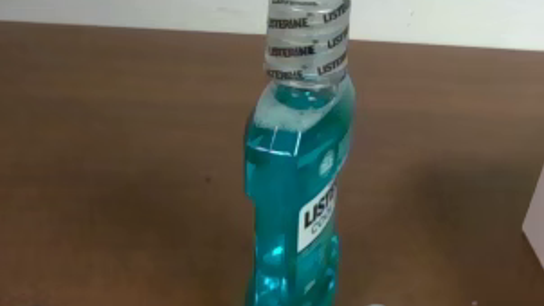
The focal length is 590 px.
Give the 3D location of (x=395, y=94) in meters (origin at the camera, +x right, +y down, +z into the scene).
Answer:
(0.113, -0.053, 0.521)

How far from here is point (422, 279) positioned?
1.096 ft

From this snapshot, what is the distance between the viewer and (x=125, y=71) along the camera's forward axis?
1.773 feet

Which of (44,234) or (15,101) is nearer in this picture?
(44,234)

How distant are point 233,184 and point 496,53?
1.180 ft

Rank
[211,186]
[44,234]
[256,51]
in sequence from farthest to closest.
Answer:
[256,51] > [211,186] > [44,234]

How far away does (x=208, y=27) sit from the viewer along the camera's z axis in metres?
0.623

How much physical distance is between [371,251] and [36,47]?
1.283 feet

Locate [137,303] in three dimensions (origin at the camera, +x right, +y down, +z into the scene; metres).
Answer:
(-0.069, 0.078, 0.320)

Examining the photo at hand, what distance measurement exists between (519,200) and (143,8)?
41.7cm

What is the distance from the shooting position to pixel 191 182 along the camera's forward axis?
1.337 ft

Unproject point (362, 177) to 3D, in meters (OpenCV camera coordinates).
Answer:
(0.066, 0.017, 0.417)

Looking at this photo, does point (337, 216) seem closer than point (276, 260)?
No

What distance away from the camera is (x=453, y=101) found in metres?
0.515

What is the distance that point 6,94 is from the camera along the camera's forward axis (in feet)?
1.637

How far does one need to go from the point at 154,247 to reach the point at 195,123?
140 millimetres

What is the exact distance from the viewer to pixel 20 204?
38.5cm

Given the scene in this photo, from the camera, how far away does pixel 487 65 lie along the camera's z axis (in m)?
0.581

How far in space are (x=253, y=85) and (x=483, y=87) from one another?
0.220 m

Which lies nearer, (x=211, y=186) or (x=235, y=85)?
(x=211, y=186)

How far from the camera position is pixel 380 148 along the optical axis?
44.7cm

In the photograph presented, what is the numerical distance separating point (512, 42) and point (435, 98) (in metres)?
0.168

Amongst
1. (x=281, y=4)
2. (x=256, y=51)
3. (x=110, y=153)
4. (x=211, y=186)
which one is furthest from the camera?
(x=256, y=51)
